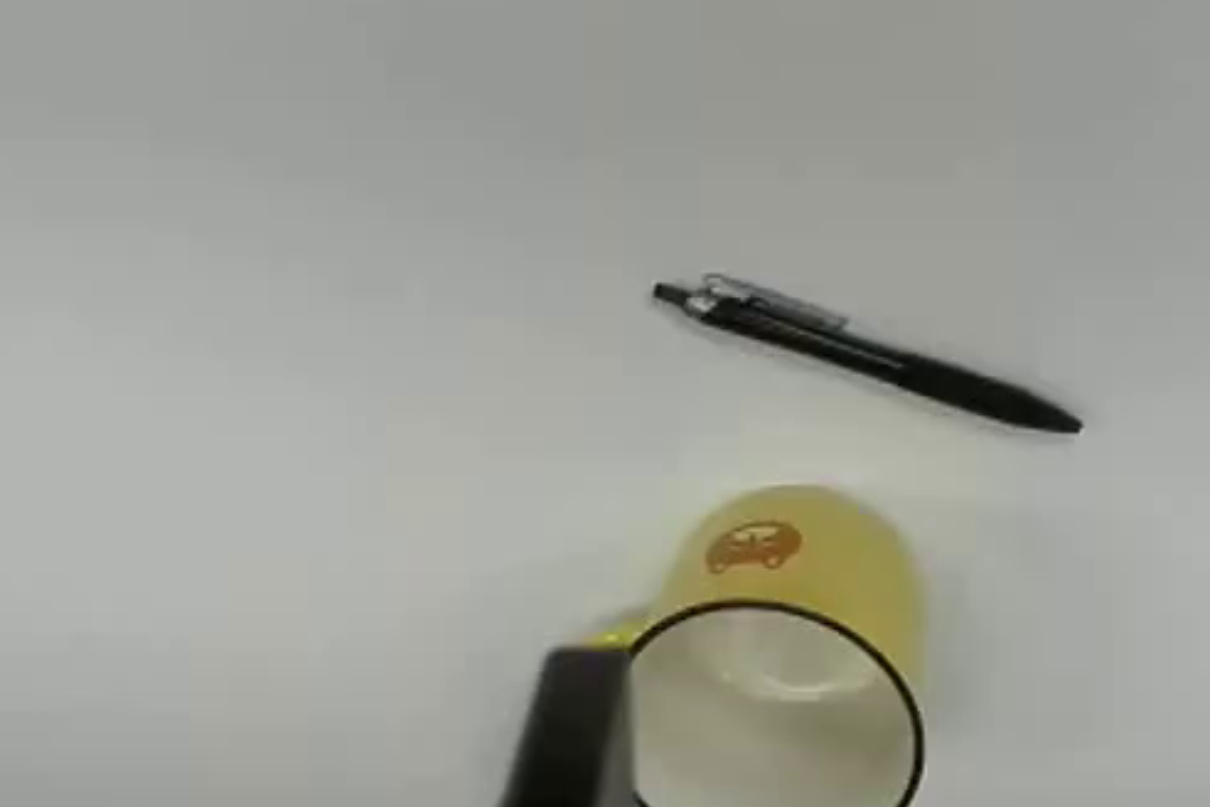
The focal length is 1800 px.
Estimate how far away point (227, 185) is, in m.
0.565
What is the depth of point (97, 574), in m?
0.643
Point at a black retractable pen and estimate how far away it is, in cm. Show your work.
Location: (731, 306)
Edge pixels: (665, 283), (1078, 421)
Apparent span = sqrt((1078 - 665)^2 + (421 - 283)^2) = 435 px
Actual span ≈ 13.6 cm
Depth = focal length * actual span / apparent span = 1800 * 13.6 / 435 = 56.3 cm
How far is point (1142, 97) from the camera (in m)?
0.518
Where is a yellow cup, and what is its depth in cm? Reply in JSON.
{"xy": [773, 682], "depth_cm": 61.9}
